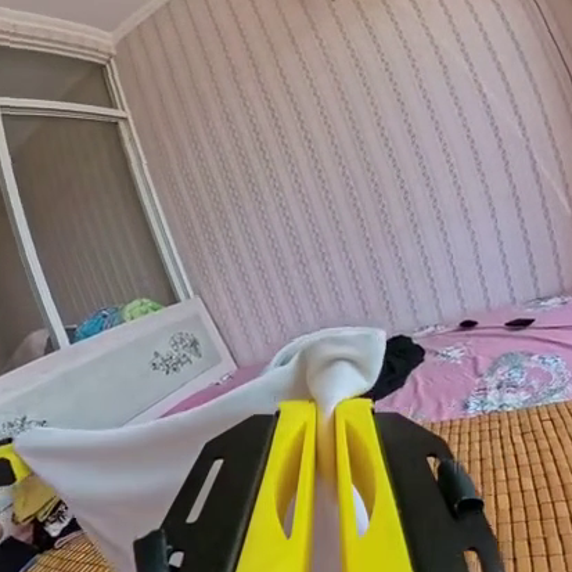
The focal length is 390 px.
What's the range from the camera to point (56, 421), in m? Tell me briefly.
I'd say 1.38 m.

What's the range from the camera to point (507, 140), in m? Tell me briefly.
I'd say 1.63 m.

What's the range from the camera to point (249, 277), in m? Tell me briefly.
I'd say 2.26 m.

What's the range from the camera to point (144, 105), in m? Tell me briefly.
I'd say 2.33 m.

